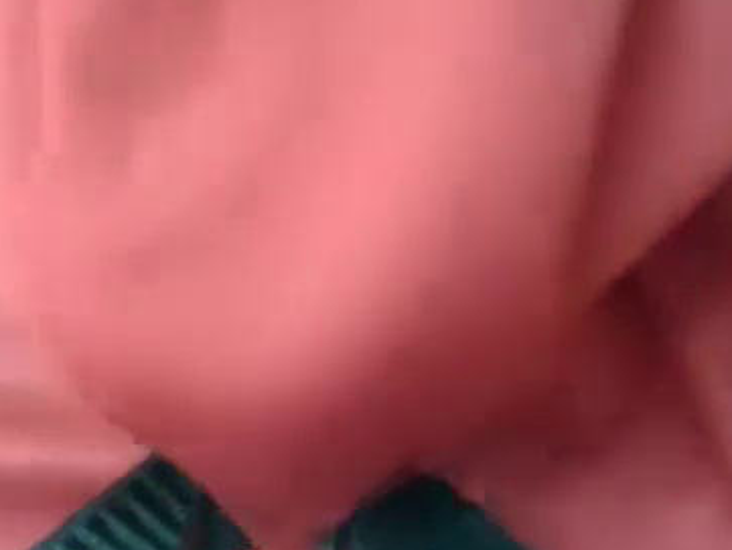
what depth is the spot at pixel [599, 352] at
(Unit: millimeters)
122 mm

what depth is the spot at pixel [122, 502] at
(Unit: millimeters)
106 mm

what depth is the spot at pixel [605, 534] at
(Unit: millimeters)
126 mm

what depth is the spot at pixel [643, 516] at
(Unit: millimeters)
124 mm

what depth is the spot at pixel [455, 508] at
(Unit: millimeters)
110 mm

